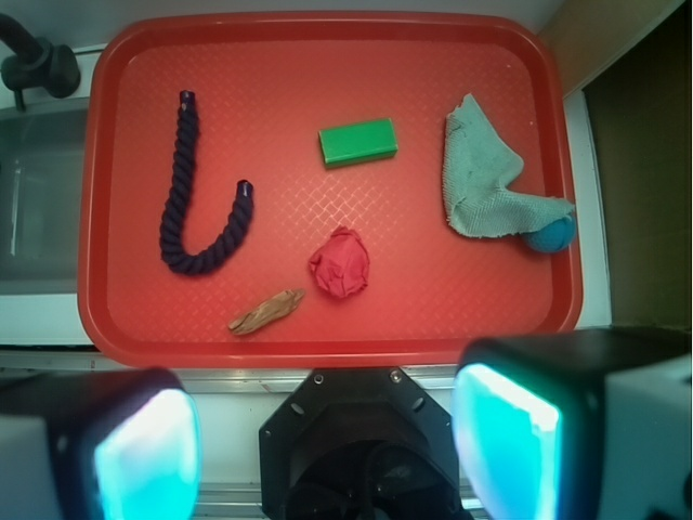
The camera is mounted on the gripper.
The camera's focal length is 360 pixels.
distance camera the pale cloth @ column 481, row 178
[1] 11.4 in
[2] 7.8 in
1
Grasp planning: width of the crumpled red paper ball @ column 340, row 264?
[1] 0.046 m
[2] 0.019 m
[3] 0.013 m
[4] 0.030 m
1
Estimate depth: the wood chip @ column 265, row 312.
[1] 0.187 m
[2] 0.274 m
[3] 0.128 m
2
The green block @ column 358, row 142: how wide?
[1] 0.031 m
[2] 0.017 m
1
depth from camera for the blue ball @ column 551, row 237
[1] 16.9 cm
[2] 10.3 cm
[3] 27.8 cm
3
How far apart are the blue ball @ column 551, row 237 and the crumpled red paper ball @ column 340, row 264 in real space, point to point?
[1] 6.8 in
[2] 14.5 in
1
